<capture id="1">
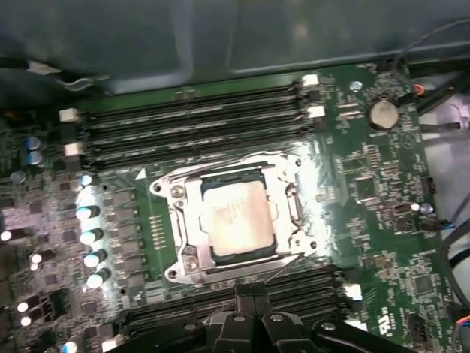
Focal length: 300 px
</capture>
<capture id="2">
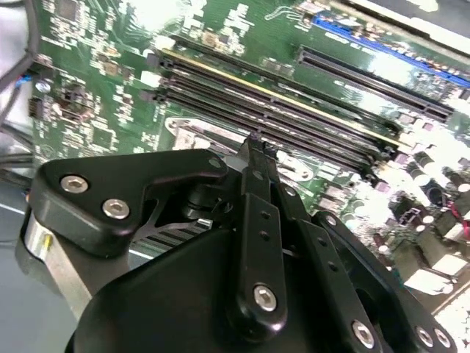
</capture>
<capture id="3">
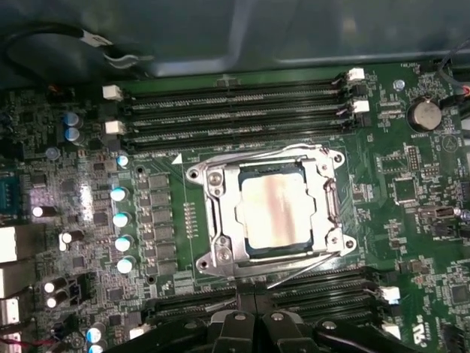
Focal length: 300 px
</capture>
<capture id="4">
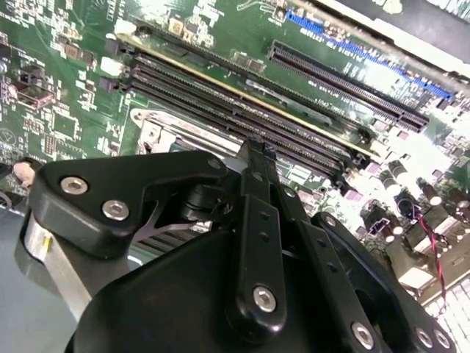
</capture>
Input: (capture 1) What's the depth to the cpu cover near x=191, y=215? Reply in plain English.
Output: The depth is 18.6 centimeters.
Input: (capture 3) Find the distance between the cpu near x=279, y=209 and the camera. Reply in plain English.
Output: Approximately 18.1 centimeters.
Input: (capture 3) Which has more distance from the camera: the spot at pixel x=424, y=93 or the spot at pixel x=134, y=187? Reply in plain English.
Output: It's the spot at pixel x=424, y=93.
